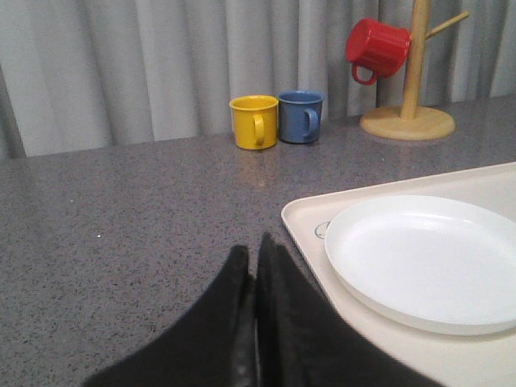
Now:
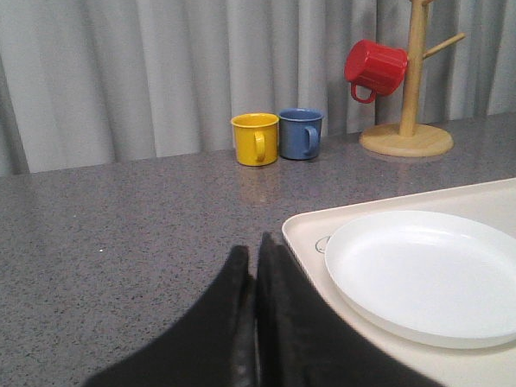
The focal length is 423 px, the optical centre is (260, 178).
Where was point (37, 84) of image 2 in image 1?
[31, 66]
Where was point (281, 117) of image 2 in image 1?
[280, 100]
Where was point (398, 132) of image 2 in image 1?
[399, 115]
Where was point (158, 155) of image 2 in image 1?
[156, 138]
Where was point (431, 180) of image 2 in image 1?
[433, 164]
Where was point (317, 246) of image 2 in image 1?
[317, 231]
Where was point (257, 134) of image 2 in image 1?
[256, 117]
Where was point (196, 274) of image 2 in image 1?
[195, 260]
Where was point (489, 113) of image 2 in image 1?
[492, 95]
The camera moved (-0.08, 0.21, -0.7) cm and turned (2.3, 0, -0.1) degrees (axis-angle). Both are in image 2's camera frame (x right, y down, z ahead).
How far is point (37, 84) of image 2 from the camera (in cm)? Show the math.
In image 1: (31, 66)
Lens distortion: small
Without the rotation = (31, 66) rotated by (-2.3, 0, 0.1) degrees = (33, 84)
Shift in x = 33 - 37 = -4 px, too small to triangulate
Estimated depth ≈ 64.1 cm
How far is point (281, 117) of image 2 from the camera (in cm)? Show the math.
In image 1: (280, 100)
Lens distortion: small
Without the rotation = (280, 100) rotated by (-2.3, 0, 0.1) degrees = (280, 117)
Shift in x = 280 - 281 = -1 px, too small to triangulate
Estimated depth ≈ 67.8 cm
